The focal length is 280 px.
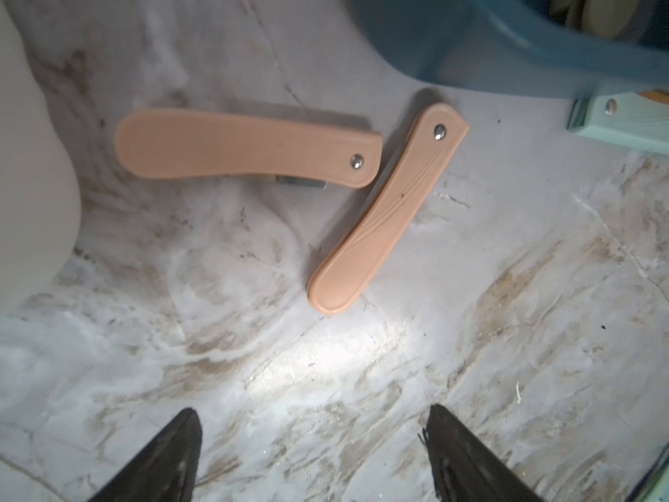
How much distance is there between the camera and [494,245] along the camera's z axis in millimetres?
154

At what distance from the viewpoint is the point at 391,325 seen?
151 mm

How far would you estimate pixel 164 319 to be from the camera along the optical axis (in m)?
0.12

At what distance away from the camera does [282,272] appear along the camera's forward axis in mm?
128

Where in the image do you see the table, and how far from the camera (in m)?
(308, 370), 0.144 m

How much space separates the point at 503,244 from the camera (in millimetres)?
156

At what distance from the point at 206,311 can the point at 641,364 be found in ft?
0.96

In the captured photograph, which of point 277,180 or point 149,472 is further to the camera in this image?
point 277,180

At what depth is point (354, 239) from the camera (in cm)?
12.3

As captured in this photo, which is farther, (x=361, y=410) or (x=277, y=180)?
(x=361, y=410)

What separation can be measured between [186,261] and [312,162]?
2.57 inches

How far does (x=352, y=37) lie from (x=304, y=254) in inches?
3.25

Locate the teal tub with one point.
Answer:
(482,56)

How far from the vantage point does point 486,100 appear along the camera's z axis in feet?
0.44

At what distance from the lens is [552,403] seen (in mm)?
201

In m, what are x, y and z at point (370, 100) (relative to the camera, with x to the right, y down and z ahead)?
(0.014, -0.058, 0.119)

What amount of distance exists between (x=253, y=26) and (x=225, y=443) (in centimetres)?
17.8

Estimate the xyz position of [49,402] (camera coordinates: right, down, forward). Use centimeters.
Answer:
(-12.7, 6.3, 11.4)

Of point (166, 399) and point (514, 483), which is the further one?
point (166, 399)
